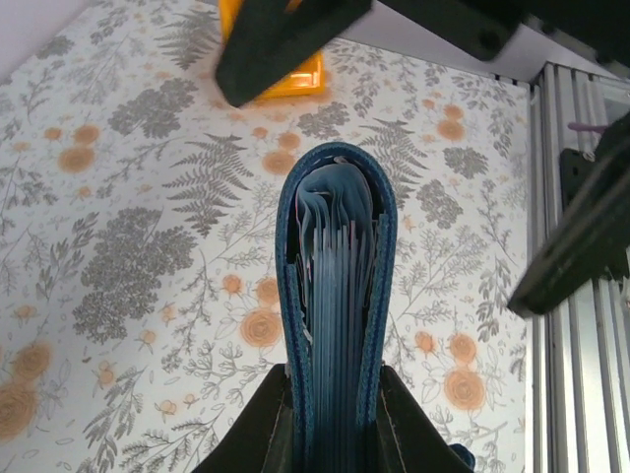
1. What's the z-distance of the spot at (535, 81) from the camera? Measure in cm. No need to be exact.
72 cm
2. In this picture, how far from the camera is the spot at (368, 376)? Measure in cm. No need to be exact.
7 cm
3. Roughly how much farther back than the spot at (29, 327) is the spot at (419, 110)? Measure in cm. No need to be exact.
22 cm
